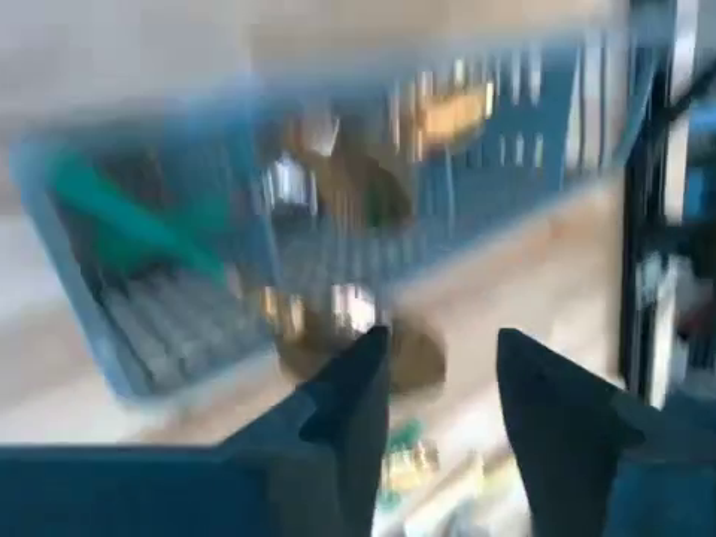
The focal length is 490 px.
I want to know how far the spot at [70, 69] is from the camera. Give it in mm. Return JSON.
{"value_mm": 240}
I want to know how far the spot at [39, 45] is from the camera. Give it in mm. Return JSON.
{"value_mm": 232}
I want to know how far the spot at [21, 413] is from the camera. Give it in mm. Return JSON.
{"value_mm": 258}
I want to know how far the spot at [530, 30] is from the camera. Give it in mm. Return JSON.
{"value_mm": 416}
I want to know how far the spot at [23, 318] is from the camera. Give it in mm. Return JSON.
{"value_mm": 251}
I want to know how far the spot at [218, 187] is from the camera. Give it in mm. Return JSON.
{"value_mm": 271}
